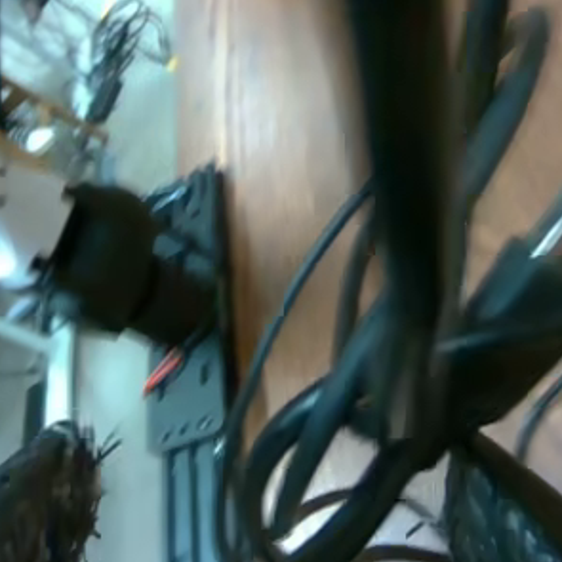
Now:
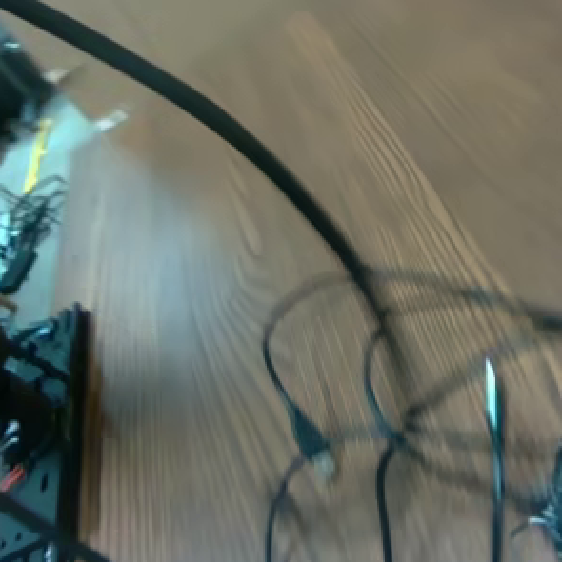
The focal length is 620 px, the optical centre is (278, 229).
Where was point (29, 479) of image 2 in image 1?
[187, 367]
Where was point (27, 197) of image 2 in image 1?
[106, 20]
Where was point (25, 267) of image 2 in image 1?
[112, 96]
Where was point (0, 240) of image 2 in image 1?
[84, 68]
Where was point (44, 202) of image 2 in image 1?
[124, 26]
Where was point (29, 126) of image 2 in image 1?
out of view
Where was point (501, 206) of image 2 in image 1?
out of view
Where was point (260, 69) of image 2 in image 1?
out of view
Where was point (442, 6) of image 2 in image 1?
out of view
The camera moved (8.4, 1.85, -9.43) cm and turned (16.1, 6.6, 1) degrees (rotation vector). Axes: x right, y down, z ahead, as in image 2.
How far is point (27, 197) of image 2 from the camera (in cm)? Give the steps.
Same point in image 1: (106, 20)
Lens distortion: small
Without the rotation = (106, 20) rotated by (-16.1, -6.6, -1) degrees = (35, 201)
Shift in x = 35 - 27 = 8 px, too small to triangulate
Depth ≈ 309.0 cm
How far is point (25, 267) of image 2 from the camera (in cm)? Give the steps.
Same point in image 1: (112, 96)
Lens distortion: small
Without the rotation = (112, 96) rotated by (-16.1, -6.6, -1) degrees = (36, 274)
Shift in x = 36 - 25 = 11 px
Pixels from centre = 36 - 278 = -242 px
Depth = (focal length · move right - pixels from centre · move ahead) / shift = (620 · 8.4 - (-242) · (-9.43)) / 11 = (5208 - 2282.06) / 11 = 2925.94 / 11 = 266.0 cm
